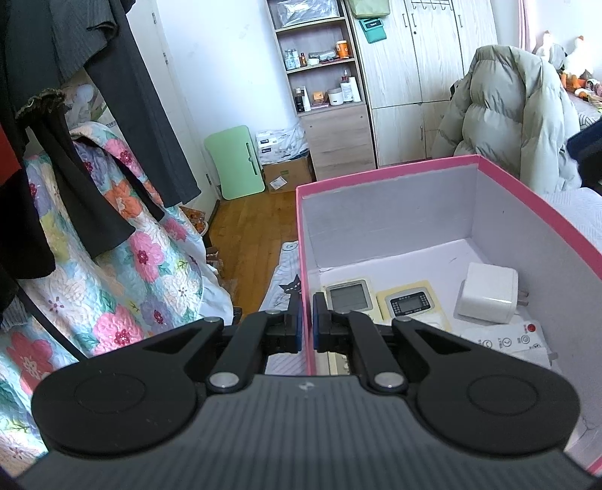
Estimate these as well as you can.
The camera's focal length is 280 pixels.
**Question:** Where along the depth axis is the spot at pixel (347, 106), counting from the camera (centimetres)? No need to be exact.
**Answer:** 176

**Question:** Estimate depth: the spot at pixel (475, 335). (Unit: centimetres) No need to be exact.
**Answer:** 21

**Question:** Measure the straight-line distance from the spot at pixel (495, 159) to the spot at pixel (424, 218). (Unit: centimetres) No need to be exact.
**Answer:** 80

